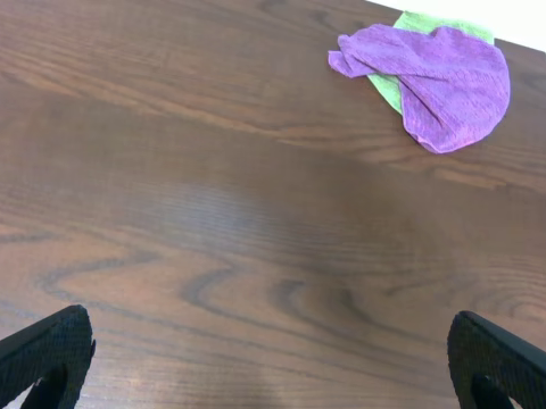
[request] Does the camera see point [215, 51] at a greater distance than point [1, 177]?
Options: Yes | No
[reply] Yes
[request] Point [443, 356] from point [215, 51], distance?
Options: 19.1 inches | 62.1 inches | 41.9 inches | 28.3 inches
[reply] 19.1 inches
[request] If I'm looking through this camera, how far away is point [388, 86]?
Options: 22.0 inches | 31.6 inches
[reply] 22.0 inches
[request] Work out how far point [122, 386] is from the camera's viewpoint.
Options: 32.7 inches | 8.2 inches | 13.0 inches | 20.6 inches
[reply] 13.0 inches
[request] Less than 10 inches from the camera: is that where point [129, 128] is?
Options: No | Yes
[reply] No
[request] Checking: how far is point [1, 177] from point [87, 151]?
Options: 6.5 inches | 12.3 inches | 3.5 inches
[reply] 3.5 inches
